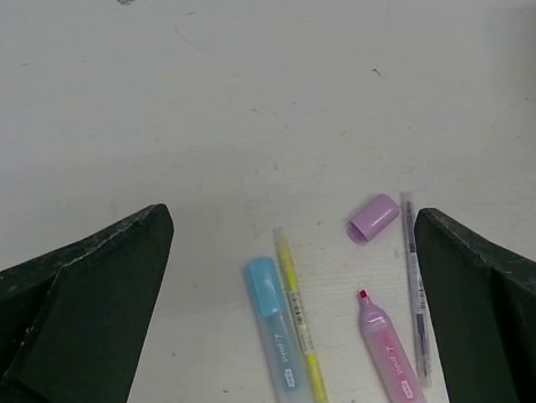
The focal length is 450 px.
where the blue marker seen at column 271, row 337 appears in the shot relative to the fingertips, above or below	Below
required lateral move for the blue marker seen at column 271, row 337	Left
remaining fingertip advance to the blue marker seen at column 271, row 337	0.032m
